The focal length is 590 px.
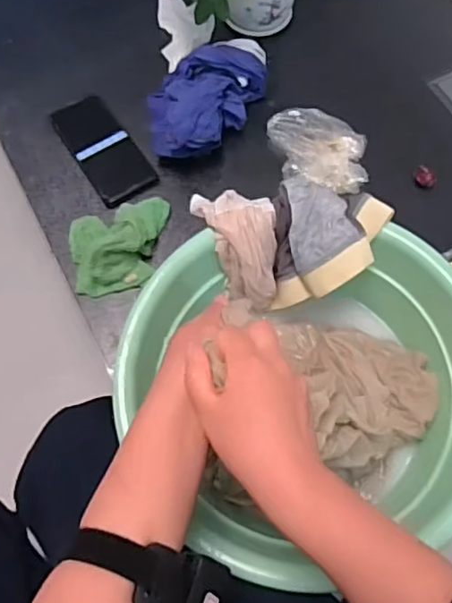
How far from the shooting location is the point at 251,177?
2.502 feet

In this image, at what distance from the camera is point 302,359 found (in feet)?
2.061

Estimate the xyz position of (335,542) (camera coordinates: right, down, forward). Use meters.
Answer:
(0.063, 0.139, 0.337)

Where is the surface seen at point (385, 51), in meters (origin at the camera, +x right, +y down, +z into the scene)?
(0.233, -0.365, 0.838)

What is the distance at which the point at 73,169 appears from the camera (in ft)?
2.542

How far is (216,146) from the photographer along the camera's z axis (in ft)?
2.415

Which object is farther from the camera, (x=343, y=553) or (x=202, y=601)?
(x=202, y=601)

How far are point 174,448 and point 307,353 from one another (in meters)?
0.283

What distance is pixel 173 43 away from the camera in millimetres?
841

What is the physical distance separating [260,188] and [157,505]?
1.595ft

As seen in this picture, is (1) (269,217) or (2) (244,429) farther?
(1) (269,217)

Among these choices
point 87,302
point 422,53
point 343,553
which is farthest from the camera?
point 422,53

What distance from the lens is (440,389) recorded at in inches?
22.68

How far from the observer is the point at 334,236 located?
1.859 ft

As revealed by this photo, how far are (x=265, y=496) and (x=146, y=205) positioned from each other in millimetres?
459

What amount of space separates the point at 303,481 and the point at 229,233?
0.286 metres

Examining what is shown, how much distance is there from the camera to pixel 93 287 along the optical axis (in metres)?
0.703

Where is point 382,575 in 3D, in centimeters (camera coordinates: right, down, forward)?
(8.7, 15.2, 32.4)

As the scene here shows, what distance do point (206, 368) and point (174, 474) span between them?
2.82 inches

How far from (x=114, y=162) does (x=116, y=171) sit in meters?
0.014

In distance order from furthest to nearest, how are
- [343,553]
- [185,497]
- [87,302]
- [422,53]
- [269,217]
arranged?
[422,53], [87,302], [269,217], [185,497], [343,553]

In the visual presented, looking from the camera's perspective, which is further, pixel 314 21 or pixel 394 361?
pixel 314 21

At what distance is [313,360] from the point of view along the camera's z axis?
24.61 inches
